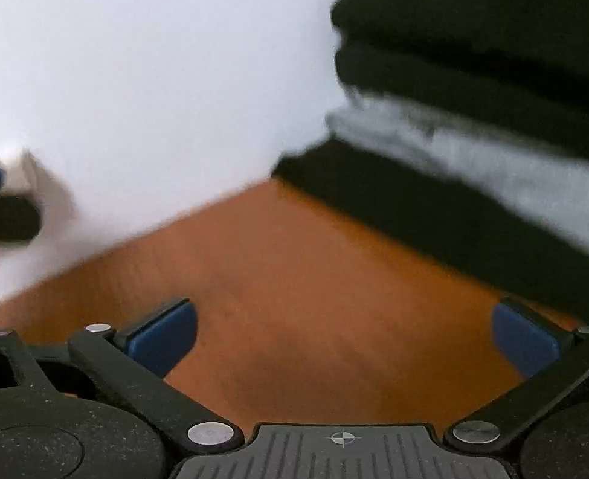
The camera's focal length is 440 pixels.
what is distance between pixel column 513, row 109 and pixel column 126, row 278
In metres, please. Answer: 0.304 metres
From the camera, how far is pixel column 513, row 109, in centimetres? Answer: 24.2 centimetres
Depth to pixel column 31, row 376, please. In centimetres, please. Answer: 6.9 centimetres
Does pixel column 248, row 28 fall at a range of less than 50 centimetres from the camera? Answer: yes
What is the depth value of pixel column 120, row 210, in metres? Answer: 0.352 metres
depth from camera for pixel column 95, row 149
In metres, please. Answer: 0.324 metres
